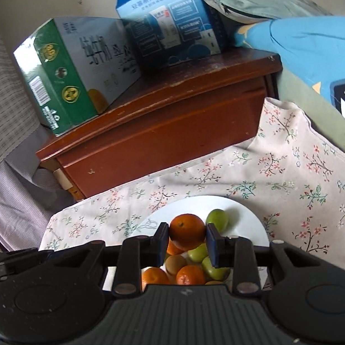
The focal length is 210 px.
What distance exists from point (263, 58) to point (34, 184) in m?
0.66

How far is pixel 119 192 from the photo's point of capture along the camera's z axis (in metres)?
0.43

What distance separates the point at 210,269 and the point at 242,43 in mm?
457

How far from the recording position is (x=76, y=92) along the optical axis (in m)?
0.30

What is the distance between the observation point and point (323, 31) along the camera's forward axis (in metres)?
0.13

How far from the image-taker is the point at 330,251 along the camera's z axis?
0.18 meters

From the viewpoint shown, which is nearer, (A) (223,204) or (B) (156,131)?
(A) (223,204)

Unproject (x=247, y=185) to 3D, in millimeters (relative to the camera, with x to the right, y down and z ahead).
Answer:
(115, 20, 304)

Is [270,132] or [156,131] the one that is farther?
[156,131]

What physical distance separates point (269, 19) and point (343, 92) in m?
0.26

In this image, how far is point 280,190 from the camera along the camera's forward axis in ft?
0.89

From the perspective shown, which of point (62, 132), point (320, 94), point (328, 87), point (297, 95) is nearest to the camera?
point (328, 87)

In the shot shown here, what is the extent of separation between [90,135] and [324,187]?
1.249 feet

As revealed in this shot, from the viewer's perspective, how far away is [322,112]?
7.96 inches

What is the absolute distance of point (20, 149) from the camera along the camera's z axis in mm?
520

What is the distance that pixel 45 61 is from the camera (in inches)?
10.38

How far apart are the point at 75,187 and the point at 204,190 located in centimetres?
29.9

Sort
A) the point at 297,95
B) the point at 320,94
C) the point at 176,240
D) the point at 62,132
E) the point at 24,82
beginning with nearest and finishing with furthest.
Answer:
the point at 176,240, the point at 320,94, the point at 297,95, the point at 62,132, the point at 24,82

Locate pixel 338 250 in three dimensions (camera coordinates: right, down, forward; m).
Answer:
(0.192, 0.090, 0.171)

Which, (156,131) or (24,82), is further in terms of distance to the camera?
(24,82)

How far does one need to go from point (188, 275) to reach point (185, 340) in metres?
0.19

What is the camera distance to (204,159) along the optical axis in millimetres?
395

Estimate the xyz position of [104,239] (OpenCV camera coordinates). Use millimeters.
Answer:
(-123, 119, 347)
